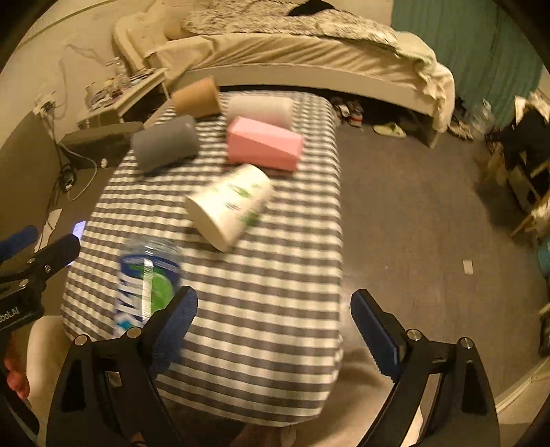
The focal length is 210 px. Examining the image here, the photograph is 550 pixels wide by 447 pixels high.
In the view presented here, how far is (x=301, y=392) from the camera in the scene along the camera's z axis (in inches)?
6.23

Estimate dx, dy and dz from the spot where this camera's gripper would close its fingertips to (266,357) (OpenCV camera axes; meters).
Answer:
(-0.009, 0.085, 0.049)

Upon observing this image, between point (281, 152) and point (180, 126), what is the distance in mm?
158

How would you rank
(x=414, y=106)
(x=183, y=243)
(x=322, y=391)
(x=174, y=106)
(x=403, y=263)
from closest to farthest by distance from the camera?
(x=322, y=391) < (x=183, y=243) < (x=174, y=106) < (x=403, y=263) < (x=414, y=106)

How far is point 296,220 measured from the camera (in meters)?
0.252

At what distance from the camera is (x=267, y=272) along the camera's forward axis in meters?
0.222

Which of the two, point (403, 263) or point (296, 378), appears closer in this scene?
point (296, 378)

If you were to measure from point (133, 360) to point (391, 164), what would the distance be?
127.6cm

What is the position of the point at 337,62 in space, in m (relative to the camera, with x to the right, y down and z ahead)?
(0.338, -0.918, 0.841)

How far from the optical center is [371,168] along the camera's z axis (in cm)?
100.6

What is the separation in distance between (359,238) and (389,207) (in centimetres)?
24.9

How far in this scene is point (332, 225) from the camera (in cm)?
24.7

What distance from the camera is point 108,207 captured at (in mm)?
273

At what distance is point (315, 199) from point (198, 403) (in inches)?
10.86

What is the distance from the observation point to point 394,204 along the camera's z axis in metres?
0.894

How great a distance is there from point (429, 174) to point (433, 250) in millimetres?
536

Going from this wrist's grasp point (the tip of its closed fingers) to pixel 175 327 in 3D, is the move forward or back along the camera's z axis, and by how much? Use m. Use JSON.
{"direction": "back", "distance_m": 0.047}

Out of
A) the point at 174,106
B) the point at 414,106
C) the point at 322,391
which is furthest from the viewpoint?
the point at 414,106

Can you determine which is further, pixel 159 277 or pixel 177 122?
pixel 177 122

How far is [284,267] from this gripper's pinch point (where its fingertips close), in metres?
0.095

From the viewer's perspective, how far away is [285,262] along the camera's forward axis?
22.6 centimetres

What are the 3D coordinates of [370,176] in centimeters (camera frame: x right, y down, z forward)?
(48.6, -27.8, 97.6)

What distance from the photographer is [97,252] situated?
0.233 metres

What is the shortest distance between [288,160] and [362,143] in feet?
3.520

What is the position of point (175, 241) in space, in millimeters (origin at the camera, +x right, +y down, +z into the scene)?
(-124, 13, 243)

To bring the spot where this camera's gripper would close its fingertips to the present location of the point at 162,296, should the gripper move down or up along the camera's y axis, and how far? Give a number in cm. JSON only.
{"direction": "down", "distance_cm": 2.0}
